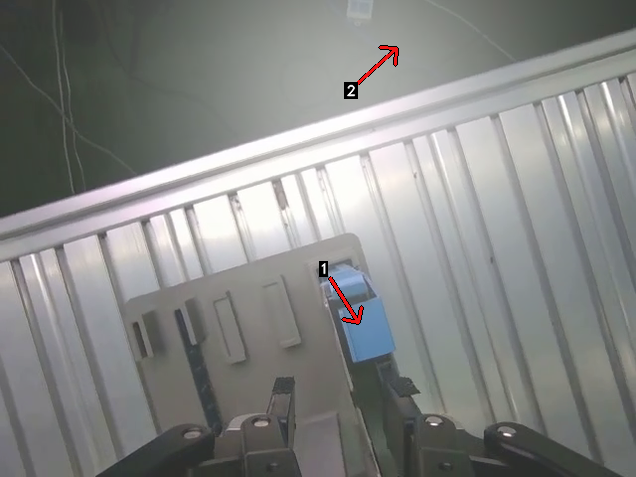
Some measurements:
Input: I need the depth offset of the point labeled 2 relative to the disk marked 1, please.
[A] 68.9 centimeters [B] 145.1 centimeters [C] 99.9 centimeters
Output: [C] 99.9 centimeters
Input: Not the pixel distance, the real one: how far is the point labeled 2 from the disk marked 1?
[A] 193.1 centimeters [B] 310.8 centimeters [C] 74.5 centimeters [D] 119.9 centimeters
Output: [D] 119.9 centimeters
